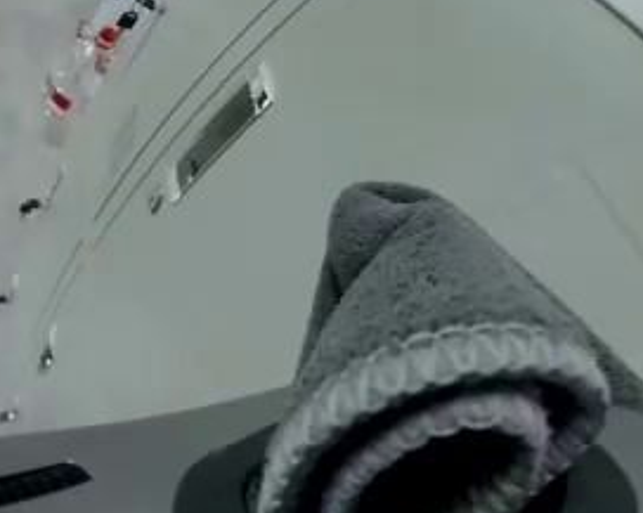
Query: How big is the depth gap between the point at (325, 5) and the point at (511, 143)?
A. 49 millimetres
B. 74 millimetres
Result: B. 74 millimetres
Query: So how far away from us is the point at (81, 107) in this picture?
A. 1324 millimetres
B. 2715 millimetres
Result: A. 1324 millimetres
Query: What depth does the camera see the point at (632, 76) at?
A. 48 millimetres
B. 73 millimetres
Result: B. 73 millimetres
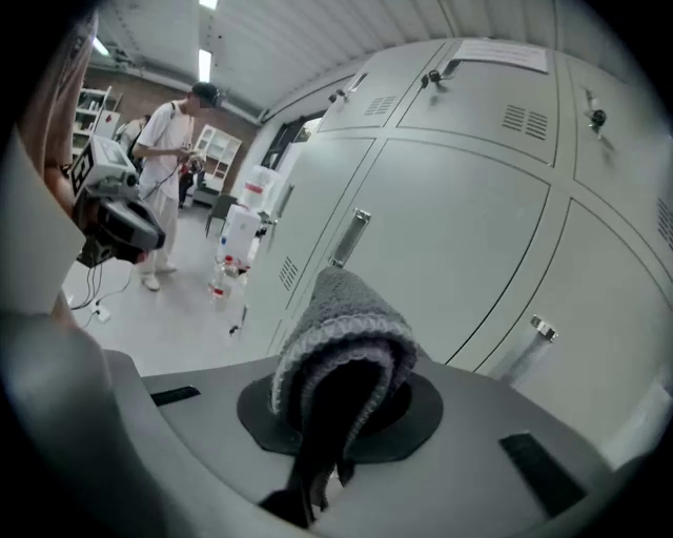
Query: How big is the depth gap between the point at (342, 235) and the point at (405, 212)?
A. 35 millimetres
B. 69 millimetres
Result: B. 69 millimetres
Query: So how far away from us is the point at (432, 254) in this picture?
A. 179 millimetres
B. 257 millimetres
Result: A. 179 millimetres
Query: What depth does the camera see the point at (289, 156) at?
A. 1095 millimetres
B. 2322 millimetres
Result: B. 2322 millimetres
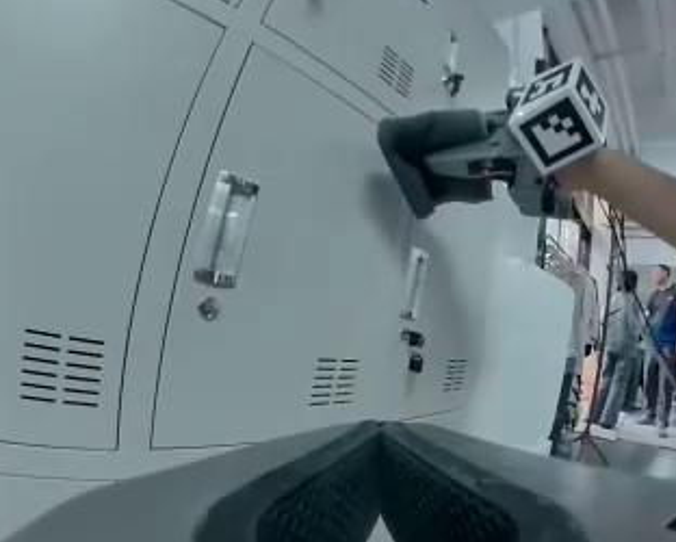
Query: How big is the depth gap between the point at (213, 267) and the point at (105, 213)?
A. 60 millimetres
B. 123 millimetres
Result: A. 60 millimetres
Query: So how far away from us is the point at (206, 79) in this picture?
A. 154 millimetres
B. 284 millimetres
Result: B. 284 millimetres
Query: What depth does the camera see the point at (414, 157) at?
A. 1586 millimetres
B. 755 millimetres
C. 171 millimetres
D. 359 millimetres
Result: D. 359 millimetres
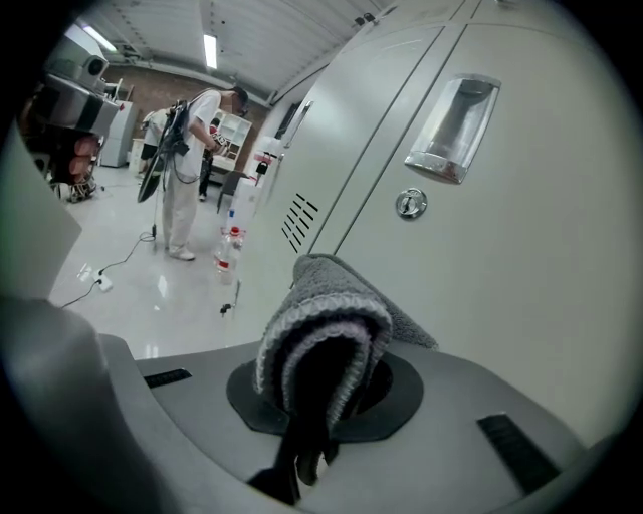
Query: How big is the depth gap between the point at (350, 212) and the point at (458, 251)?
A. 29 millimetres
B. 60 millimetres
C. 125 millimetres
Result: B. 60 millimetres
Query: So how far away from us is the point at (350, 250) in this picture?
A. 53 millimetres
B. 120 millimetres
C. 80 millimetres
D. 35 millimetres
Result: B. 120 millimetres
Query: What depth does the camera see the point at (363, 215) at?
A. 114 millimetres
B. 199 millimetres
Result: A. 114 millimetres
